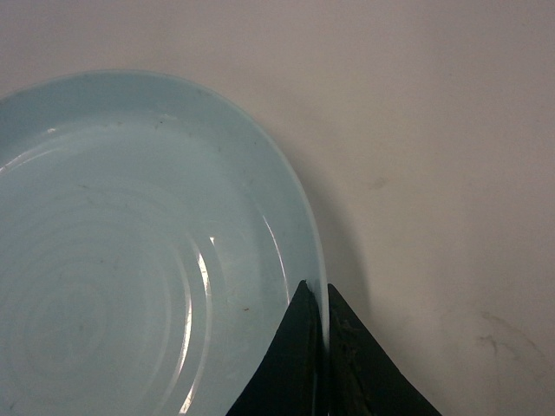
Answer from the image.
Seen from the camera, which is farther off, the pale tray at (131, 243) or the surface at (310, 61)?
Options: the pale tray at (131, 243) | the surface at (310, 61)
the surface at (310, 61)
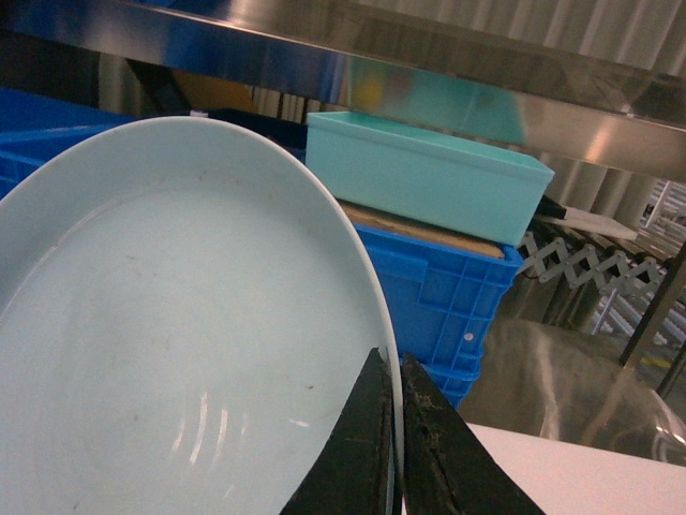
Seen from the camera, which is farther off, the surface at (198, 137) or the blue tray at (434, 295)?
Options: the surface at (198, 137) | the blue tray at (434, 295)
the blue tray at (434, 295)
